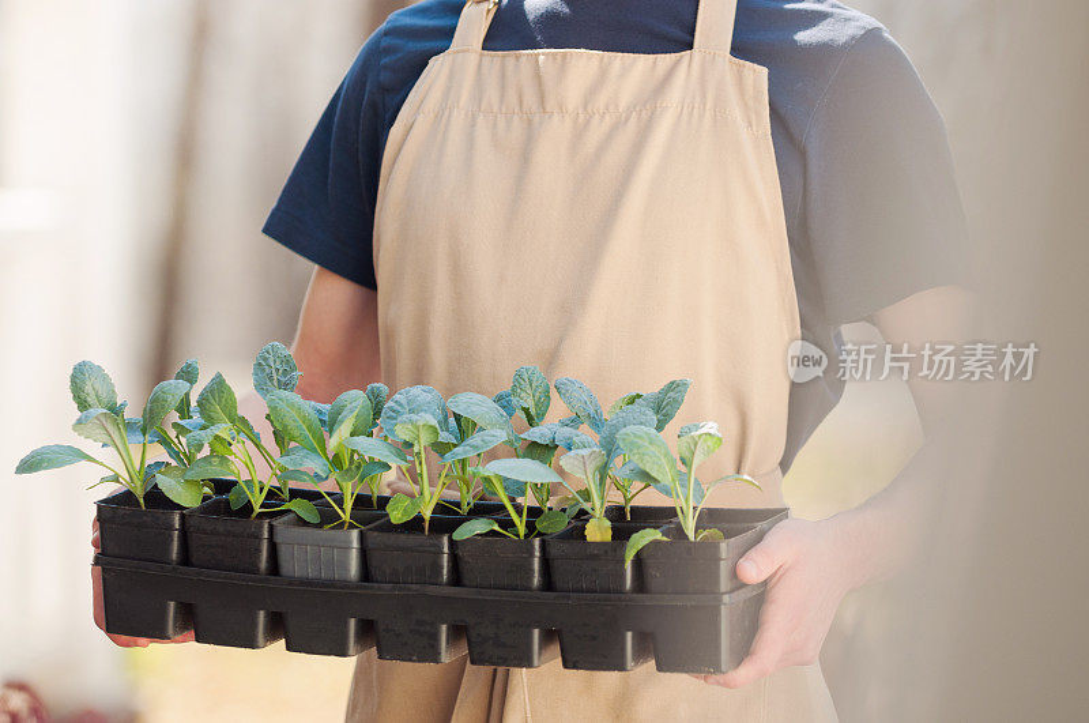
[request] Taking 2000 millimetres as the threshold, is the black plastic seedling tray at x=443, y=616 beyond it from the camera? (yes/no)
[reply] no
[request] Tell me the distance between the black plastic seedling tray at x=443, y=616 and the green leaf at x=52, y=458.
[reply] 315 millimetres
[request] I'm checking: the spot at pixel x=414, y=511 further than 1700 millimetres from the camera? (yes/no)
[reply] no
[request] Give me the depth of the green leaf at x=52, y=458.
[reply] 1067 millimetres
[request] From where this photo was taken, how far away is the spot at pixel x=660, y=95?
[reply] 1262 millimetres
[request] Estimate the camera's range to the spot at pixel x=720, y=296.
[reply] 1247 millimetres
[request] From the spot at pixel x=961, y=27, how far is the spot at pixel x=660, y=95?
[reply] 364 millimetres
